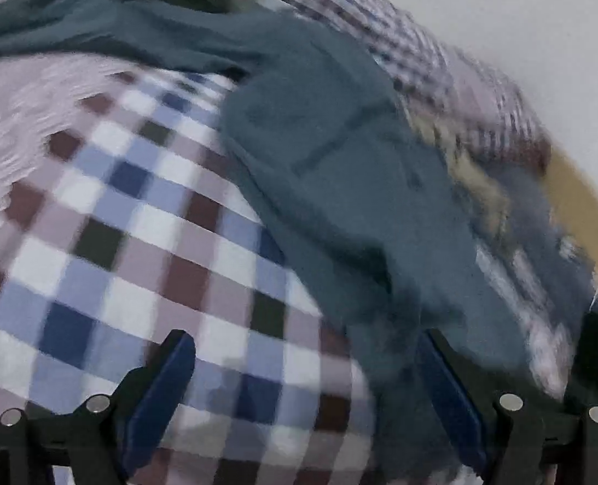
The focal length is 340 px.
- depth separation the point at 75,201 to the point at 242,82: 18.4 centimetres
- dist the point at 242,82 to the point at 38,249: 27.7 centimetres
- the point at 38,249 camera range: 12.0 centimetres
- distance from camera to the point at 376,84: 42.8 centimetres
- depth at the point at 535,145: 105.3 centimetres
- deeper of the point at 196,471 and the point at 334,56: The point at 334,56
